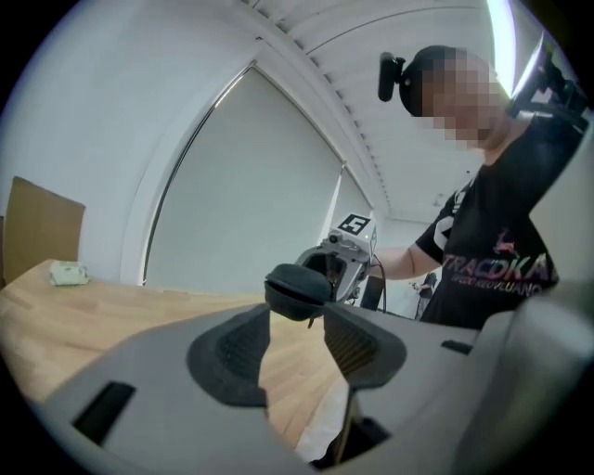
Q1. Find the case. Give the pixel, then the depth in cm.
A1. [297, 288], 14.2 cm

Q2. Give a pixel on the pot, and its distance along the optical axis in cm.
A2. Not visible.

